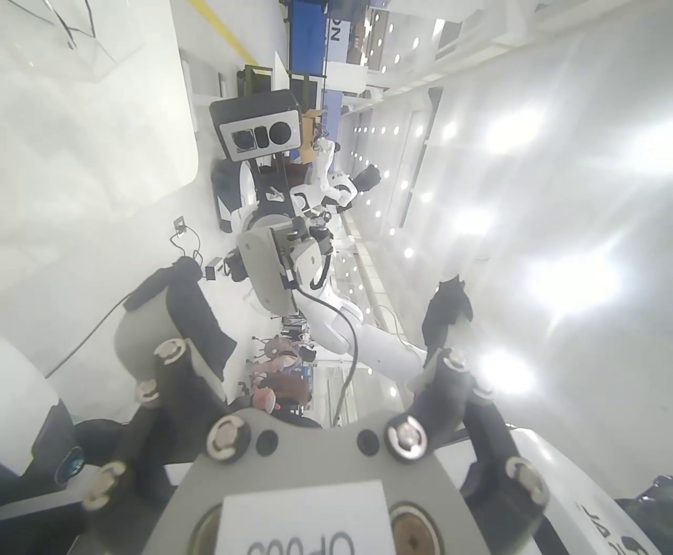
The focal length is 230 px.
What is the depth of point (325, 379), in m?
5.860
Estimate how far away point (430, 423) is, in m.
0.066
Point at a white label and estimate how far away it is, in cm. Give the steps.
Position in the image: (344, 519)
Edge pixels: (221, 517), (388, 517)
Size in the image = 388 − 221 = 167 px
Physical size ≈ 3.3 cm
Distance = focal length × physical size ÷ size in the image = 230 × 3.3 ÷ 167 = 4.5 cm
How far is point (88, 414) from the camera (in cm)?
98.5
